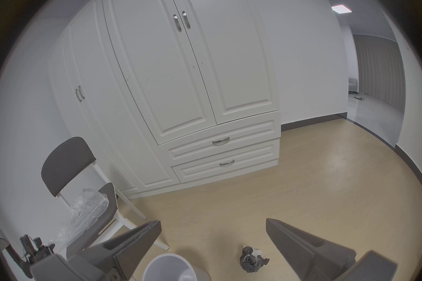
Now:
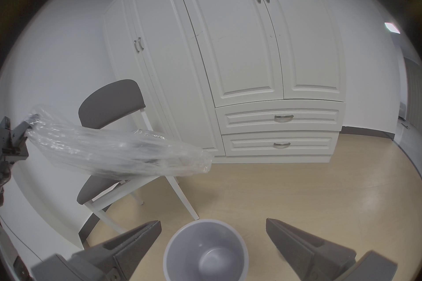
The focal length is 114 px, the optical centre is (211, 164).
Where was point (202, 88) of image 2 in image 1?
[142, 130]
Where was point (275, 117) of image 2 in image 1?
[213, 142]
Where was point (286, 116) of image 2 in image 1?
[223, 140]
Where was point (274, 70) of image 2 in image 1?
[202, 100]
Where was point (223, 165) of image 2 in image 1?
[182, 190]
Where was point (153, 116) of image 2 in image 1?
[108, 162]
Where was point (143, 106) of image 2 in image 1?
[94, 159]
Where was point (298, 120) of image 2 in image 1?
[236, 139]
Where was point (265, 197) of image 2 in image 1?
[221, 215]
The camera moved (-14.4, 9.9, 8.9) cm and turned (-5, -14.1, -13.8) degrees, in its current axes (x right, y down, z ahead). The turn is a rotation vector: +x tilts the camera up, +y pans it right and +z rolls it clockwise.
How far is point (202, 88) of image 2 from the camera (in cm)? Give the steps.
Same point in image 1: (142, 130)
Lens distortion: too large to triangulate
Estimated depth ≈ 60.2 cm
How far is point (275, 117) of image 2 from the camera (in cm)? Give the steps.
Same point in image 1: (213, 142)
Lens distortion: too large to triangulate
Estimated depth ≈ 56.6 cm
